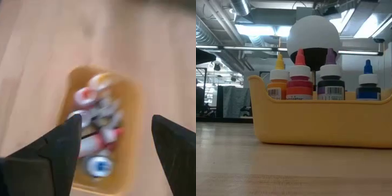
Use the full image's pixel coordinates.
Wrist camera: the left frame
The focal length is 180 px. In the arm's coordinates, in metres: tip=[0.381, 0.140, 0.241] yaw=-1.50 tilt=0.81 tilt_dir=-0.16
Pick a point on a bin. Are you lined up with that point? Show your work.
Bin: at (131, 111)
Going straight down, the gripper lands at: (73, 160)
Gap right in the picture: about 0.105 m
Gap up in the picture: about 0.092 m
Picture right, in the arm's axes = (cos(yaw), sin(yaw)) = (cos(-1.50), sin(-1.50)) = (0.071, -0.997)
Picture up, in the arm's axes = (-sin(yaw), cos(yaw)) = (0.997, 0.071)
Move = gap right * picture right + gap up * picture up = 0.105 * (0.071, -0.997) + 0.092 * (0.997, 0.071) = (0.099, -0.098) m
New position = tip + move = (0.381, 0.140) + (0.099, -0.098) = (0.480, 0.042) m
Length of the move = sqrt(0.099^2 + (-0.098)^2) = 0.139 m
Lined up (within 0.02 m)? 0.139 >= 0.02, so no
